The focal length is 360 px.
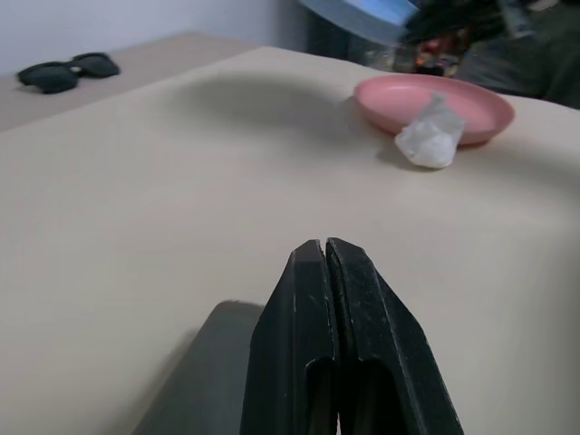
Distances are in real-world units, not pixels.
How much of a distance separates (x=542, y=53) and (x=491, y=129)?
2.190ft

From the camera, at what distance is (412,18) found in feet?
0.99

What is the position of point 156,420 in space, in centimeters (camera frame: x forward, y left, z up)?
(16.0, 6.0, -9.1)

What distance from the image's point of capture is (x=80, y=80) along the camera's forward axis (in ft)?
1.73

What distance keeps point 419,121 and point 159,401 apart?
0.30m

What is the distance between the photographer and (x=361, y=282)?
7.1cm

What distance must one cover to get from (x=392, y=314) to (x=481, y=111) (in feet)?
1.48

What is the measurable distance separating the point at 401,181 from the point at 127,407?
0.27 m

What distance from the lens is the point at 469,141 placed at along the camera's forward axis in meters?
0.36

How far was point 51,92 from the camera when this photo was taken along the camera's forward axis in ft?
1.61

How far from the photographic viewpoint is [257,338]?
0.07 metres

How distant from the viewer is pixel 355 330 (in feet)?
0.20

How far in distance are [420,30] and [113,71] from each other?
18.67 inches

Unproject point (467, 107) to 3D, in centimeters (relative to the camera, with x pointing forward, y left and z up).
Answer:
(44.5, -22.2, 14.1)

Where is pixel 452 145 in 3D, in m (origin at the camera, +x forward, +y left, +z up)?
(0.328, -0.149, 0.068)

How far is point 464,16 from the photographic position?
282mm

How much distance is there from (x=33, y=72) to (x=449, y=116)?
55.6 cm

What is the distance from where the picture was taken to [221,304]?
0.21 m
